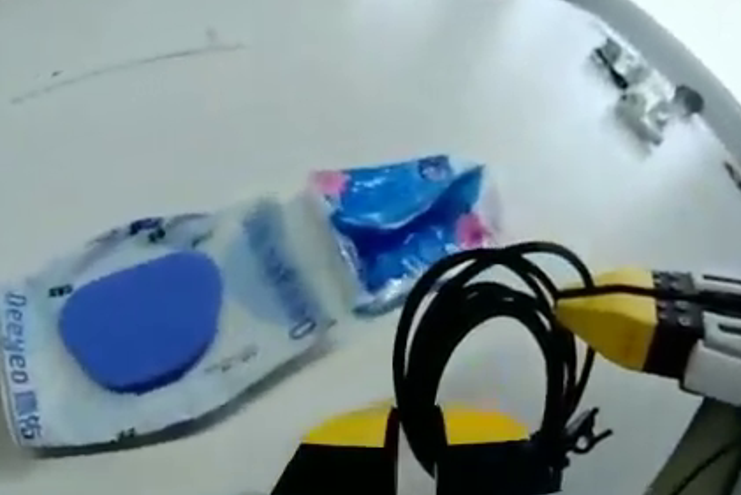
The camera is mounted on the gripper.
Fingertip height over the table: 86 mm.
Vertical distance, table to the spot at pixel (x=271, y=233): 20 mm.
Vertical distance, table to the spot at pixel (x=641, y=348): 127 mm.
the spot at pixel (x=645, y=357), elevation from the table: 127 mm.
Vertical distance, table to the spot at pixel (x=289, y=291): 20 mm.
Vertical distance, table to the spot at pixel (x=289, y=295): 19 mm.
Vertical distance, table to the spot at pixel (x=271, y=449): 0 mm.
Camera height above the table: 212 mm.
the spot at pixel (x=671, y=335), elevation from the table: 140 mm.
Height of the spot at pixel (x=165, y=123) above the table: 0 mm.
